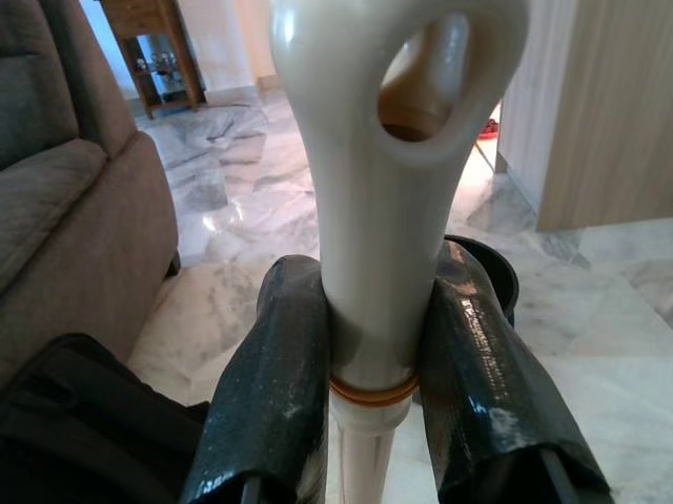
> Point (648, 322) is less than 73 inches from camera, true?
Yes
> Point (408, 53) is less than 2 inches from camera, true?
No
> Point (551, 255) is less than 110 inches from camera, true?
Yes
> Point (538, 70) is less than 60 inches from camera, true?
Yes
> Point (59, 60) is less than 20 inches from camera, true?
No
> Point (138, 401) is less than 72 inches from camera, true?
Yes
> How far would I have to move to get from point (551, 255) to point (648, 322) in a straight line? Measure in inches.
11.8 inches
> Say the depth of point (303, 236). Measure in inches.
58.0 inches
